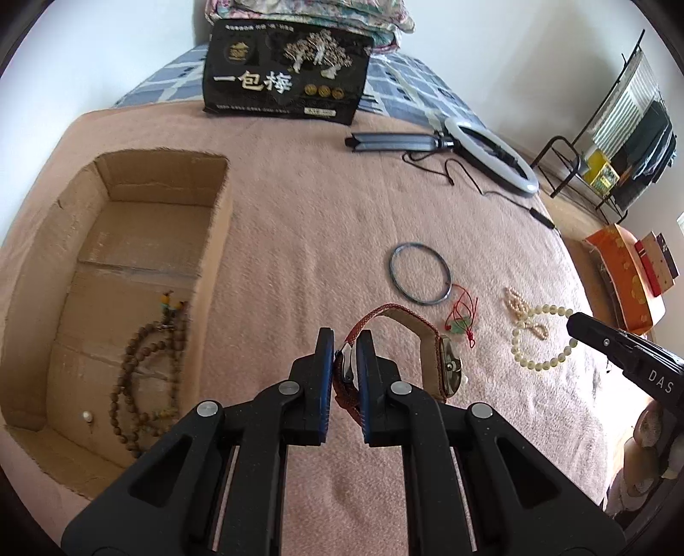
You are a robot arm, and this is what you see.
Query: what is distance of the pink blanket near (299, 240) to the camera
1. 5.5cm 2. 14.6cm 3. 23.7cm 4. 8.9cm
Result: 3. 23.7cm
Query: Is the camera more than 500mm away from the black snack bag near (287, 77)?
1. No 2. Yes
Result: 1. No
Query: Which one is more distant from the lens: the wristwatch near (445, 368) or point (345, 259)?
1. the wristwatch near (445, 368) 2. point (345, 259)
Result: 2. point (345, 259)
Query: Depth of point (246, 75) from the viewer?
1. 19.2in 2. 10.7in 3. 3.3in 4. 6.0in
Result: 2. 10.7in
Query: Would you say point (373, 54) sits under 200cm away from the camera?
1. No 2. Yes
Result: 2. Yes
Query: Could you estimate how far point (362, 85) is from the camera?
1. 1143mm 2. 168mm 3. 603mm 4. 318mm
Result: 4. 318mm
